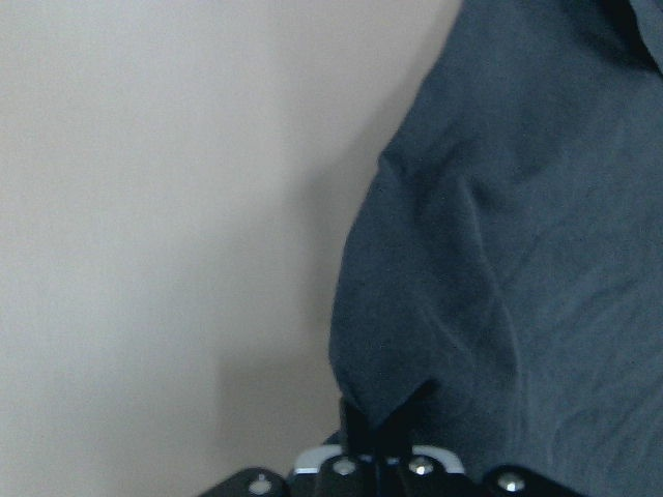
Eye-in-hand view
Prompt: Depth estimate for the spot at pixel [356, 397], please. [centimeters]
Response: 14.7 centimeters

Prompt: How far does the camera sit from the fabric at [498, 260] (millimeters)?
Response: 193 millimeters

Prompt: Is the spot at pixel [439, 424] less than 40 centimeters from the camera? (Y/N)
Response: Y

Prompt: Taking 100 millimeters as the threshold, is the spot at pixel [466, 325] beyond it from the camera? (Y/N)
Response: Y

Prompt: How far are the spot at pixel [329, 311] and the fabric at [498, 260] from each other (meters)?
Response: 0.071 meters

